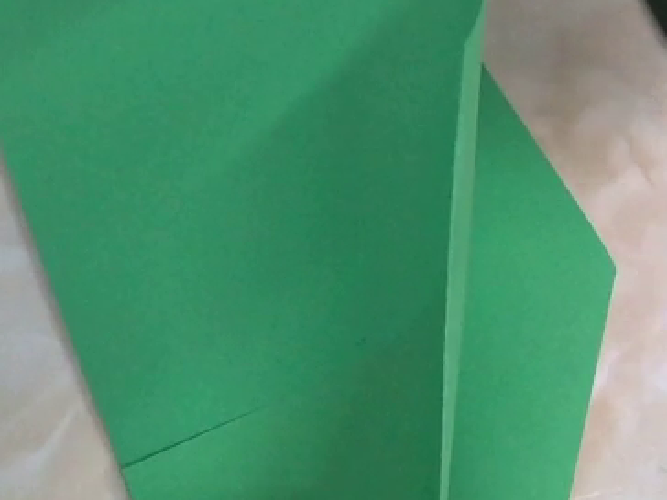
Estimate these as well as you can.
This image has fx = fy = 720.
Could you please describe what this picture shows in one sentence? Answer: The picture shows a close-up of folded green paper lying on a pale, beige mottled surface, with a small dark shape at the top right corner.
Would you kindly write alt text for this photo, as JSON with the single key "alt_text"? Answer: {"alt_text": "Close-up of folded green paper on a pale, mottled beige surface"}
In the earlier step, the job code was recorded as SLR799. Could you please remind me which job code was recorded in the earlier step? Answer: The job code recorded was SLR799.
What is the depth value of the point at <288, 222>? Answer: 5 inches
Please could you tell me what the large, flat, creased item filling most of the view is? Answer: It is a piece of folded green paper.
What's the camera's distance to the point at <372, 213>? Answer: 5 inches
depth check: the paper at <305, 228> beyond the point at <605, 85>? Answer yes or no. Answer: no
